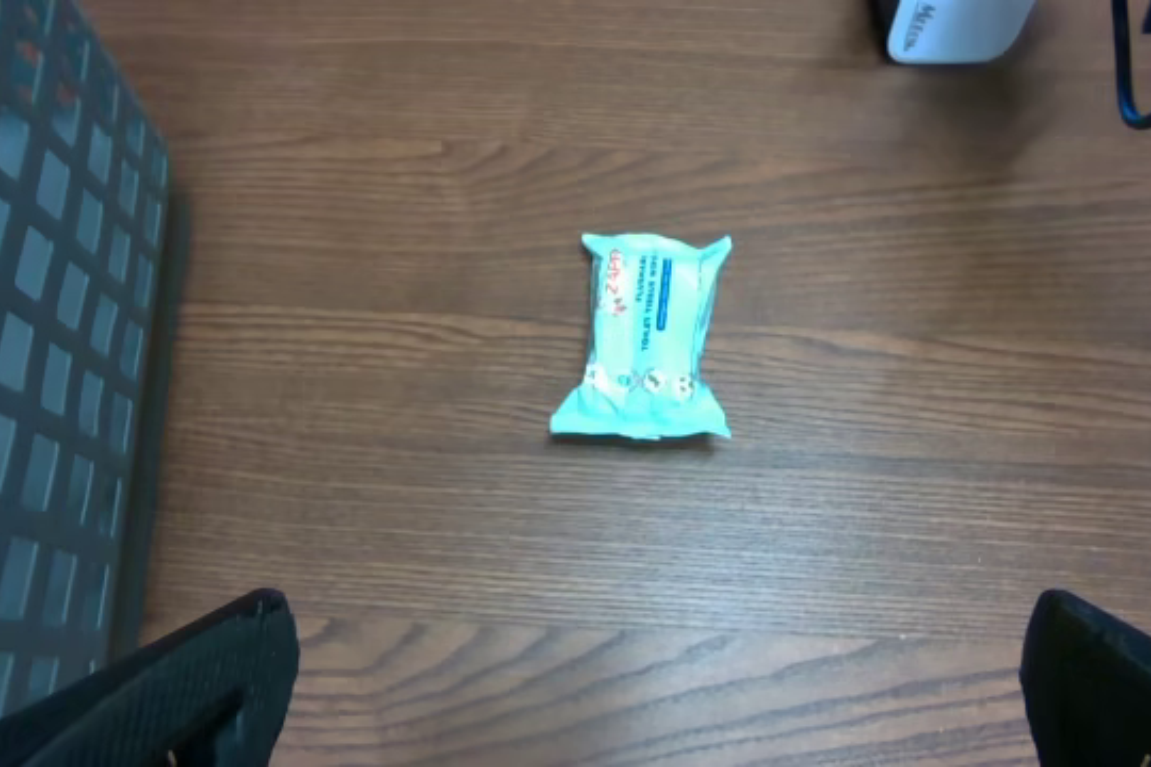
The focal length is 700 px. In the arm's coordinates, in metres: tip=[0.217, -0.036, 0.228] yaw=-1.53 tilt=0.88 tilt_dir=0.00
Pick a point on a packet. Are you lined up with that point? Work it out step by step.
Packet: pixel (642, 397)
Spot straight below the gripper: (612, 675)
Gap right in the image: about 0.010 m
Gap up in the image: about 0.126 m
Image right, in the arm's axes = (cos(yaw), sin(yaw)) = (cos(-1.53), sin(-1.53)) = (0.041, -0.999)
Image up, in the arm's axes = (-sin(yaw), cos(yaw)) = (0.999, 0.041)
Move = gap right * image right + gap up * image up = 0.010 * (0.041, -0.999) + 0.126 * (0.999, 0.041) = (0.126, -0.005) m
Goal = tip + move = (0.217, -0.036) + (0.126, -0.005) = (0.343, -0.041) m
Distance to move = sqrt(0.126^2 + (-0.005)^2) = 0.126 m
Lined up (within 0.02 m)? 0.126 >= 0.02, so no
